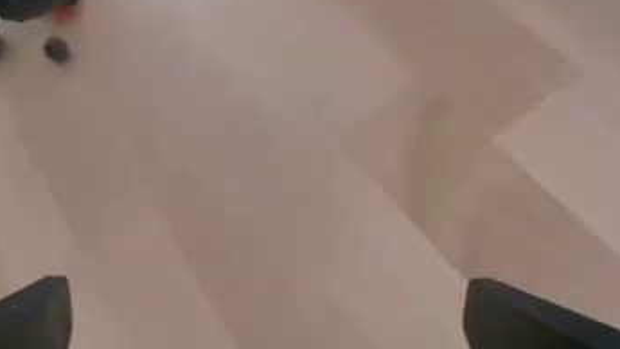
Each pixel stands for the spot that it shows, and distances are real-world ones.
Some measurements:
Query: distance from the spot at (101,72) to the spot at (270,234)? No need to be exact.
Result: 6 inches
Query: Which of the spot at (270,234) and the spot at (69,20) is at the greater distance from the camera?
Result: The spot at (69,20)
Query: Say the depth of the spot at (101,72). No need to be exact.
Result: 14 inches
